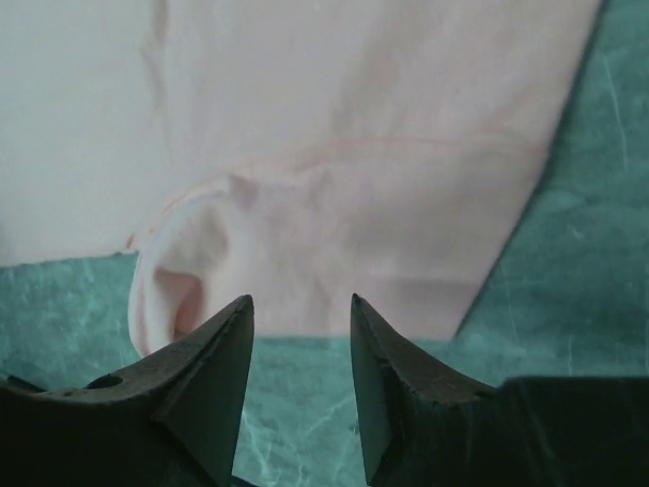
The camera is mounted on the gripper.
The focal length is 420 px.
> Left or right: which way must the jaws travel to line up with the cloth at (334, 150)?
Right
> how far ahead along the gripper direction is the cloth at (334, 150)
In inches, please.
Around 2.8 inches
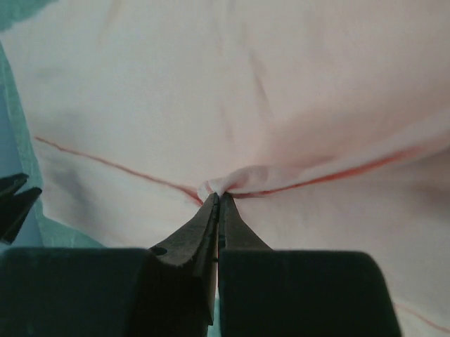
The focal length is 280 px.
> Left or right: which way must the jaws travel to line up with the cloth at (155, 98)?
Left
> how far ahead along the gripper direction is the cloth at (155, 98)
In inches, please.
Around 5.6 inches
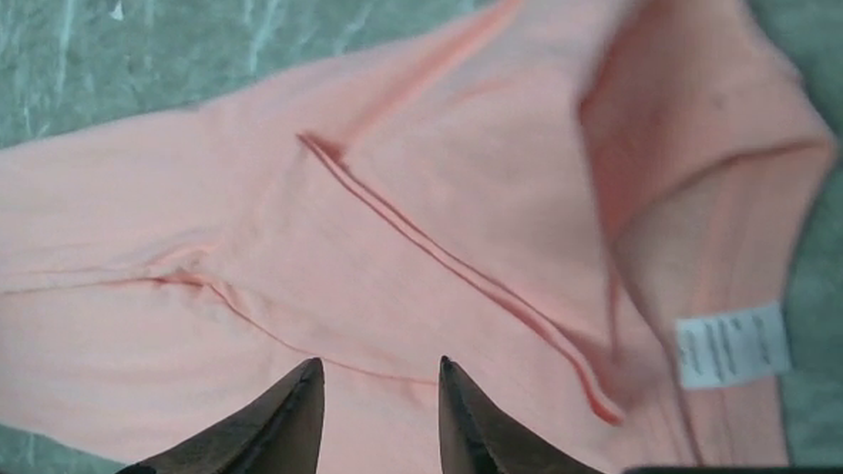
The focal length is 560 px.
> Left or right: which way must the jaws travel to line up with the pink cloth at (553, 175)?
Right
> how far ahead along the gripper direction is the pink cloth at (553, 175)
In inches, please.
Around 2.5 inches
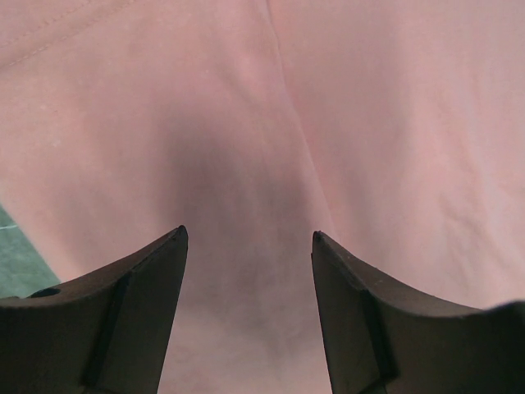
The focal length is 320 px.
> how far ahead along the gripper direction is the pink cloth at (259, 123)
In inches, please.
Around 1.7 inches
